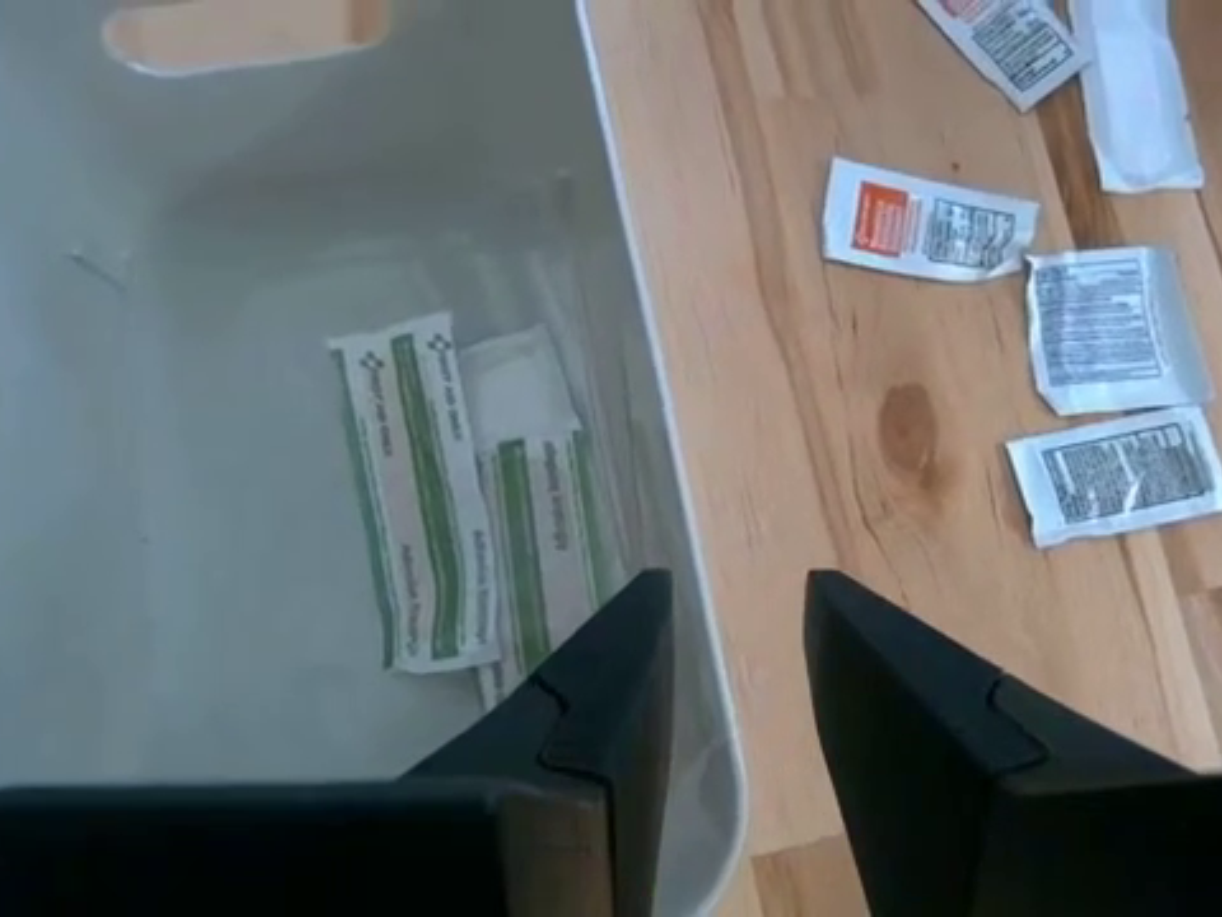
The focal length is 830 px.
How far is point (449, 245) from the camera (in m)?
0.229
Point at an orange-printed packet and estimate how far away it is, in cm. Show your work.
Location: (915, 227)
Endpoints: (825, 207), (1024, 251)
Size in the image = √((1024 - 825)² + (251 - 207)²) = 204 px
True size ≈ 6.1 cm
Distance = focal length · true size / size in the image = 830 · 6.1 / 204 = 24.8 cm
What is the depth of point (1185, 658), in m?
0.228
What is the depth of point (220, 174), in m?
0.218
